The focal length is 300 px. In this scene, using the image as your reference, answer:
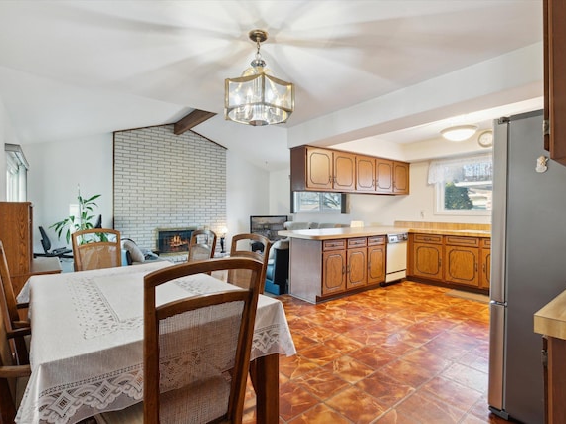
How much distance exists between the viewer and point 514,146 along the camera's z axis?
171cm

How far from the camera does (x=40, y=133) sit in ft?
15.8

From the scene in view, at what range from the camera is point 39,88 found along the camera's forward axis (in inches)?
122

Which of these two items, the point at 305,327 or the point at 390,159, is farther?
the point at 390,159

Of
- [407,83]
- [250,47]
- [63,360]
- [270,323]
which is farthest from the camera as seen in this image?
[407,83]

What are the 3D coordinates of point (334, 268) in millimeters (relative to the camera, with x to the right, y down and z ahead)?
(655, 721, 3849)

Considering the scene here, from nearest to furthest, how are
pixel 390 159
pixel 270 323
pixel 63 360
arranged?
pixel 63 360, pixel 270 323, pixel 390 159

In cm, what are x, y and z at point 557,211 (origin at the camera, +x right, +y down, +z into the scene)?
(139, -1, 156)

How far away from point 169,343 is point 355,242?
11.6 feet

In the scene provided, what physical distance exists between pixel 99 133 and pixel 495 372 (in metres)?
7.08

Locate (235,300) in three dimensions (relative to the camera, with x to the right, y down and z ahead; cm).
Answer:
(-15, 28, 96)

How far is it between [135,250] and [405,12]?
403 centimetres

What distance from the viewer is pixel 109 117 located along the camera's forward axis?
5.07 meters

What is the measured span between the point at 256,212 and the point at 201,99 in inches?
221

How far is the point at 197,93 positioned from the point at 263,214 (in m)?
5.94

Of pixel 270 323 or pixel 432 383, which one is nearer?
pixel 270 323

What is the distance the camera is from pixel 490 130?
13.5 feet

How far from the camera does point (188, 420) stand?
987 mm

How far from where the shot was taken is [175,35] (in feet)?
6.25

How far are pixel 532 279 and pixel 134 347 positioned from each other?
194cm

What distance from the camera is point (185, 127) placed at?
648 cm

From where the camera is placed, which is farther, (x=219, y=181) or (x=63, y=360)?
(x=219, y=181)

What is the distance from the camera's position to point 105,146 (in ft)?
20.5
